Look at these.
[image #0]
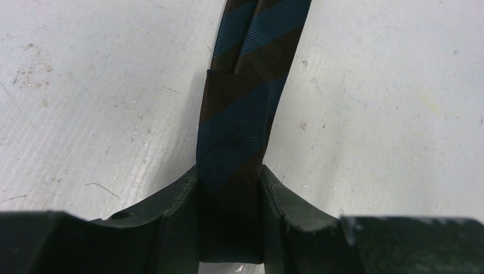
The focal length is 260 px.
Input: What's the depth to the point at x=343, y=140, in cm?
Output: roughly 17.3 centimetres
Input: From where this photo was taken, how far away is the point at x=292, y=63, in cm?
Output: roughly 16.5 centimetres
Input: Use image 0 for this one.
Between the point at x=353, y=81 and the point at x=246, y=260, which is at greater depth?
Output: the point at x=353, y=81
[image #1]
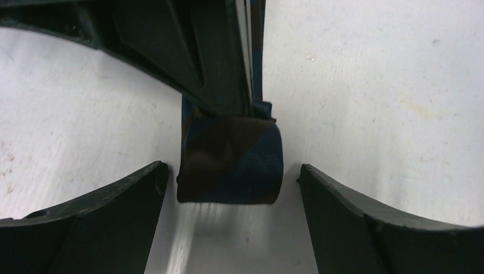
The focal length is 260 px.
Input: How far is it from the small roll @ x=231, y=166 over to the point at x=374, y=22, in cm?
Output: roughly 14.6 centimetres
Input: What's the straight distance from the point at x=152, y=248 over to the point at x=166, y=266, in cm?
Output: roughly 1.3 centimetres
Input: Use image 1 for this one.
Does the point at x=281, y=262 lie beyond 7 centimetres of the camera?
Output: yes
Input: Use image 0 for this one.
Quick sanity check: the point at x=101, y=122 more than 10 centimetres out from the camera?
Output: yes
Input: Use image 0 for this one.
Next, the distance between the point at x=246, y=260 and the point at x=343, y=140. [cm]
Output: roughly 10.2 centimetres
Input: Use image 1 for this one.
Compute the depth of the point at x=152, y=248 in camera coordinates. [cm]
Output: roughly 14.3 centimetres
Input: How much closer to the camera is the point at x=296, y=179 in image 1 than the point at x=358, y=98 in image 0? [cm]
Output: 2.7 centimetres
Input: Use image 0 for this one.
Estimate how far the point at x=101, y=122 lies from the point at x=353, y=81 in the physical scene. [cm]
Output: roughly 16.6 centimetres
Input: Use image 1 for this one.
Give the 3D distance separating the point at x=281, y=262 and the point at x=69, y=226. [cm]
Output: roughly 11.1 centimetres
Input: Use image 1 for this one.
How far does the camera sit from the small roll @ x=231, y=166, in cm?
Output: roughly 11.7 centimetres
